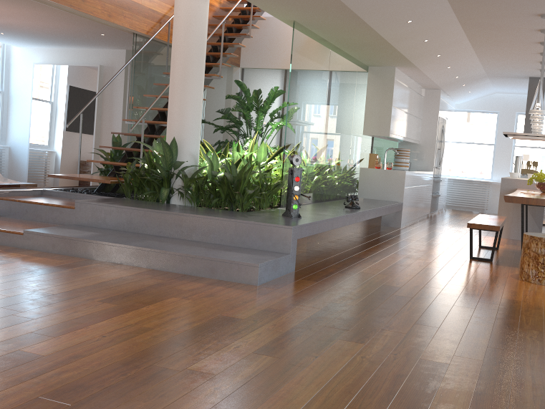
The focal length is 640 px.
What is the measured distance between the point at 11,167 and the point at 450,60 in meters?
7.44

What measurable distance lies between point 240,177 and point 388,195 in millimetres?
3725

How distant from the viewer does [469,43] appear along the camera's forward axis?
8.04 meters

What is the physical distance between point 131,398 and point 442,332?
6.20ft

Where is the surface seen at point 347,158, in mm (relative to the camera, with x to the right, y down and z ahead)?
(1022, -622, 8581)

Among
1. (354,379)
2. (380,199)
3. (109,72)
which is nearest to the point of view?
(354,379)

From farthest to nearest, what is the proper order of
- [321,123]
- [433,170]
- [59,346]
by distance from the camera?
1. [433,170]
2. [321,123]
3. [59,346]

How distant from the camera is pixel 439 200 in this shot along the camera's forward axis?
1225cm

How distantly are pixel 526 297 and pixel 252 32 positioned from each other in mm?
7029

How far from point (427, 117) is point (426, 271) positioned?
245 inches

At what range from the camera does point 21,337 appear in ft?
9.82

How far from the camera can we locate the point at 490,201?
13.3 metres

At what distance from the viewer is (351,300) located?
4.19m

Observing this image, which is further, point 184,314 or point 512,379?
point 184,314

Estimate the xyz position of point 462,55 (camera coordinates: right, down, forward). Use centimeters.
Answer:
(264, -206, 867)

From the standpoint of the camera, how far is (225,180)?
5.75 meters

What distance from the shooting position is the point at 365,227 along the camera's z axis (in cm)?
827

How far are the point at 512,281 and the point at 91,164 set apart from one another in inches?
279

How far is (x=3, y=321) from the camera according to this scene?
3220mm

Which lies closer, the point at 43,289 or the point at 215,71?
the point at 43,289

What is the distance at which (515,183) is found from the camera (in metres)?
8.54

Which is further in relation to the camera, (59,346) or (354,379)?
(59,346)

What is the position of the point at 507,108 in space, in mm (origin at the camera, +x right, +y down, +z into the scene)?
(4923, -2012, 13077)
